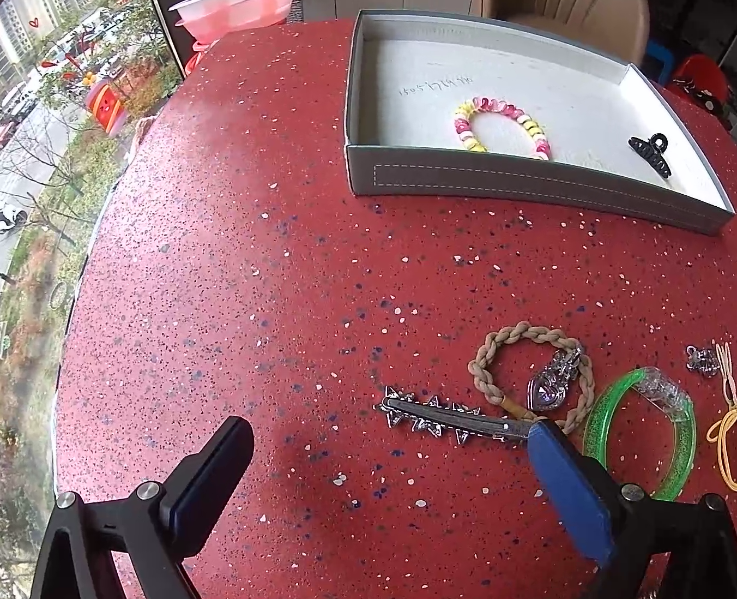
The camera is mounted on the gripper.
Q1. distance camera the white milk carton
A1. not found

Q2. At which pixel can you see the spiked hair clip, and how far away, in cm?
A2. (440, 420), 12.4 cm

